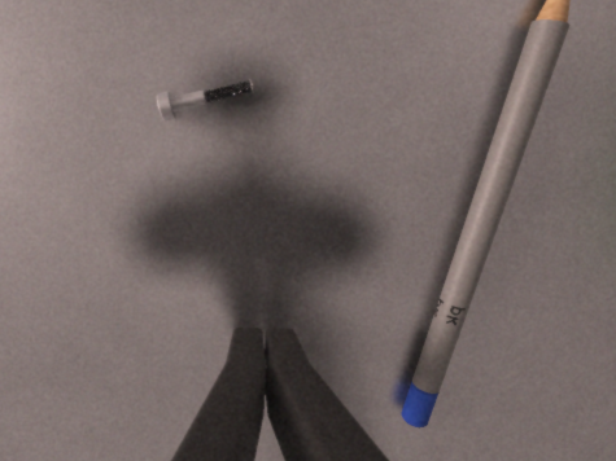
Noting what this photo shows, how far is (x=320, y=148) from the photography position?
140 mm

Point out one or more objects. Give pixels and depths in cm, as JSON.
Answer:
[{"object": "pen", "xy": [490, 196], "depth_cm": 14.3}, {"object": "bolt", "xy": [197, 99], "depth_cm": 12.6}]

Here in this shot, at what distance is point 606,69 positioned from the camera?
147 mm

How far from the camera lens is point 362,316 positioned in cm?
15.7

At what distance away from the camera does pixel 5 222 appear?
0.432 feet

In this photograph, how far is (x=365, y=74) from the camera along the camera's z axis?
13.7 centimetres

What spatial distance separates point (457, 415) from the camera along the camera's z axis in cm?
17.3

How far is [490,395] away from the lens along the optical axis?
0.17m

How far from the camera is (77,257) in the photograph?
138 millimetres

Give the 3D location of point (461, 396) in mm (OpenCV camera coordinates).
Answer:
(53, 59, 171)

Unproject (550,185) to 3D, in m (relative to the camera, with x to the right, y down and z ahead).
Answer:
(0.073, -0.013, 0.154)
